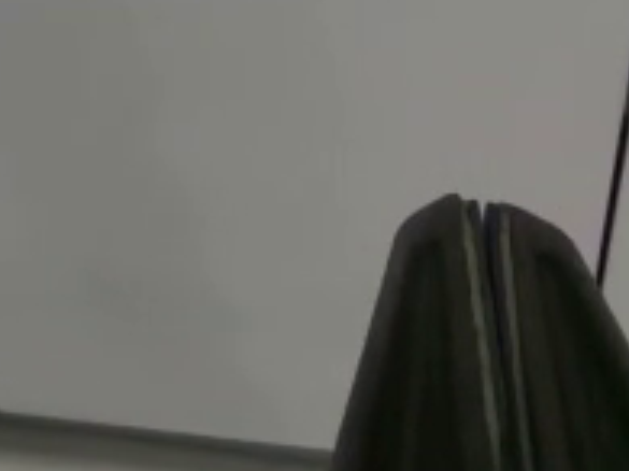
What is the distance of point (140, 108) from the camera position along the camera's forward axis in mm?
517

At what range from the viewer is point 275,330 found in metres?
0.648

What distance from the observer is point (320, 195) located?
54.8 cm

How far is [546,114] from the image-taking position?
48.3cm

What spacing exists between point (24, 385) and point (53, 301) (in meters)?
0.113

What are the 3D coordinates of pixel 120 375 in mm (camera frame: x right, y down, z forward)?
(-125, 94, 712)

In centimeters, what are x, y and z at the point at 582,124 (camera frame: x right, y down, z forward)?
(12.5, -5.1, 48.5)

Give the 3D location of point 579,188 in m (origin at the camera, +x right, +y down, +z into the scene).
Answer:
(0.132, -0.022, 0.517)

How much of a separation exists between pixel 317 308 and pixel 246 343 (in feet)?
0.204

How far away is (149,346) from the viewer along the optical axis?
0.679 metres

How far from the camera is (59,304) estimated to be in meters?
0.657

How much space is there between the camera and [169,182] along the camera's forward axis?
1.822ft

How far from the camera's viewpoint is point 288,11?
1.512 feet

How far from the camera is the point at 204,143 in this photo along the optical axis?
53.0 cm
